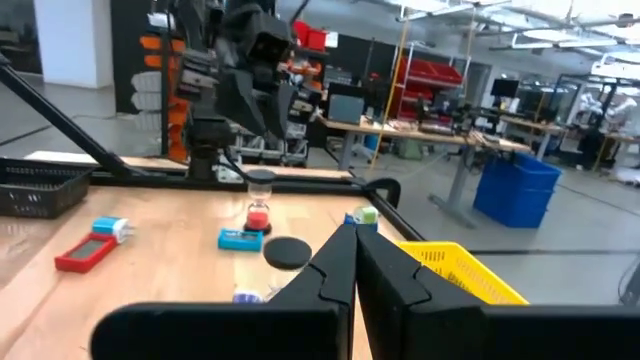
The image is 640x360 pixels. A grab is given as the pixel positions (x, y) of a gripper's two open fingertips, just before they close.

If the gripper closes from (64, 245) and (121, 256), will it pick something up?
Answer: Yes

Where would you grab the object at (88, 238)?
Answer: [[75, 241], [119, 248]]

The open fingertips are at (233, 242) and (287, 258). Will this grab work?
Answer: No

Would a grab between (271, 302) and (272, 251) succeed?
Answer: Yes

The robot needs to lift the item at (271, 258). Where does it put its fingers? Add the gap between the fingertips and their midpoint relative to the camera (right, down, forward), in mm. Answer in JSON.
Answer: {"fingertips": [[251, 271], [317, 278]], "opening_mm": 66, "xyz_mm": [-37, 93, 319]}

